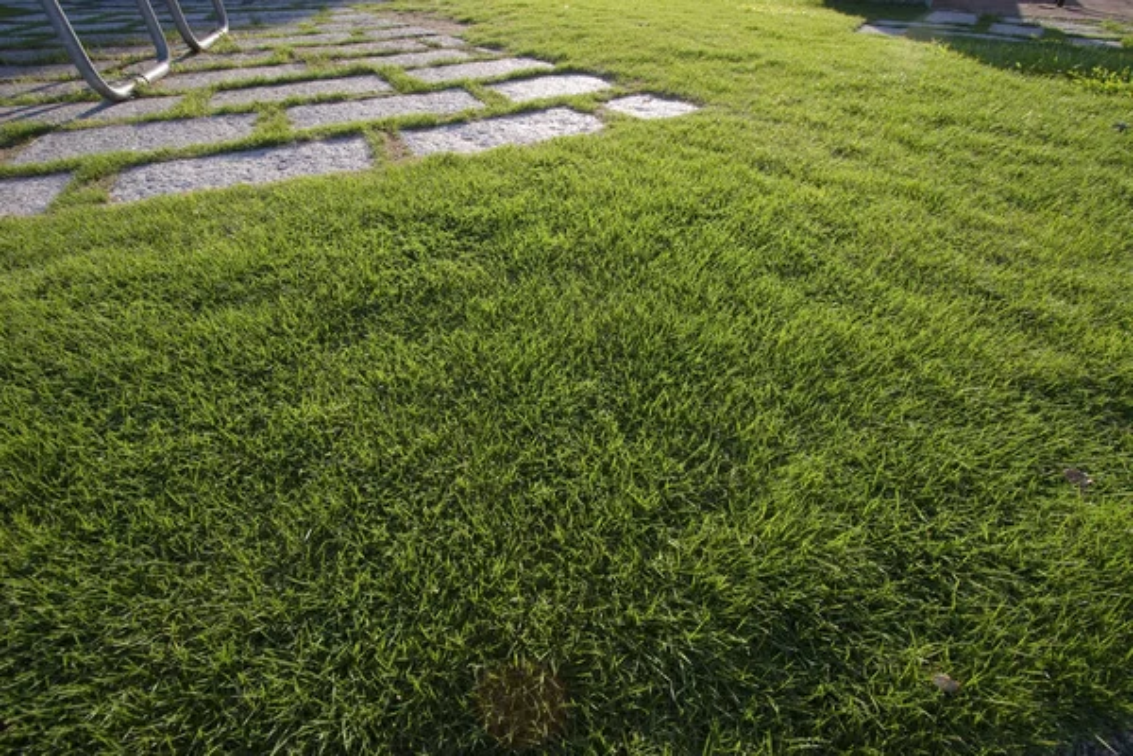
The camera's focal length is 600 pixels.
Where along the depth axis is the square paving stone @ x=242, y=169, counting from the camera? -> The camera is 125.7 centimeters from the square paving stone @ x=242, y=169.
How far is the spot at pixel x=491, y=590 from me, looking through this camera? -> About 69.0 centimeters.
how far is the spot at pixel x=945, y=607 from the spot at pixel x=631, y=596 in real life -> It's about 35.8 centimeters.
